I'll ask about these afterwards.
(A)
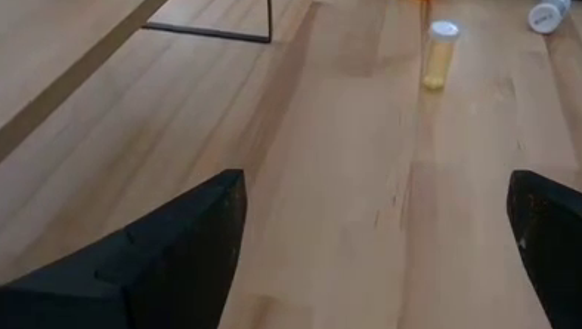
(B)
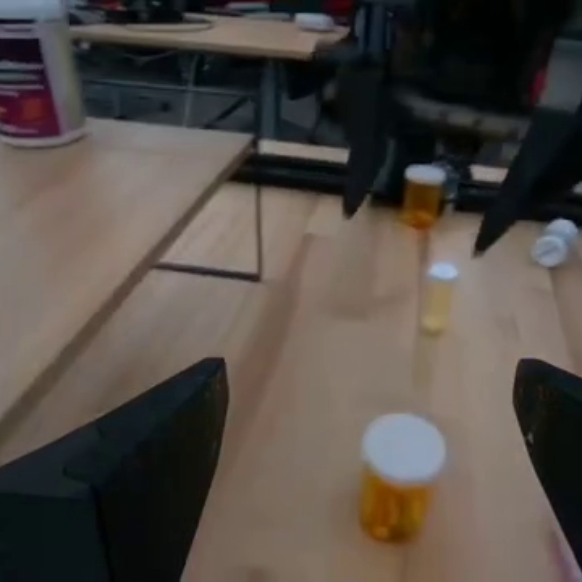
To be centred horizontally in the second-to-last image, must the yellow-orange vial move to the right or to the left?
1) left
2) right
1
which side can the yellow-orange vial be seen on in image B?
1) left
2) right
2
